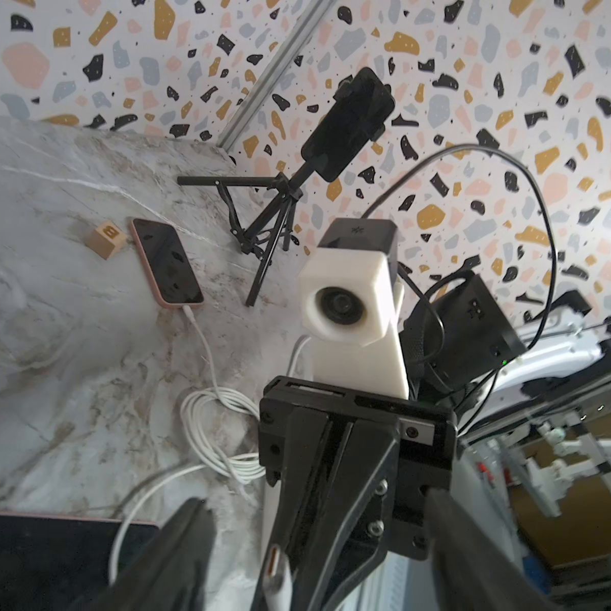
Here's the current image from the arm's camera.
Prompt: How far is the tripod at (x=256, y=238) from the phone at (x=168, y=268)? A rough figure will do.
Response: roughly 230 mm

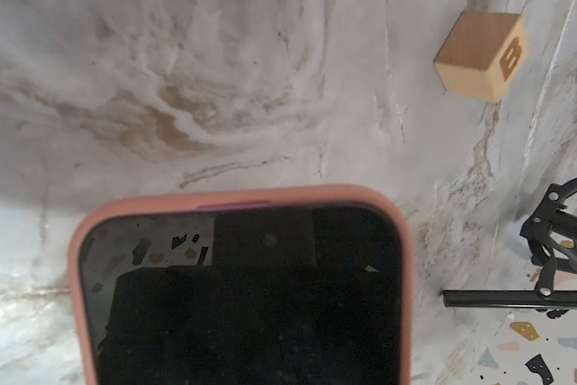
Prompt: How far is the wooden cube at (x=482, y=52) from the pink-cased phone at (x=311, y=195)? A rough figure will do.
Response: roughly 163 mm

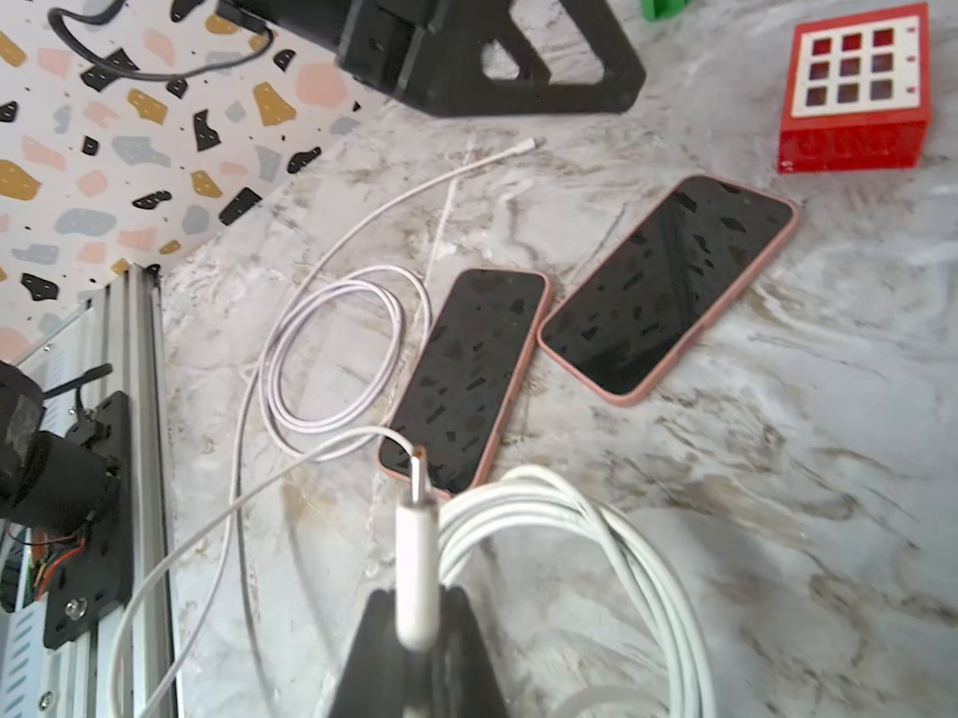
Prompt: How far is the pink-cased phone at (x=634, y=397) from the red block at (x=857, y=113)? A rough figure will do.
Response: roughly 189 mm

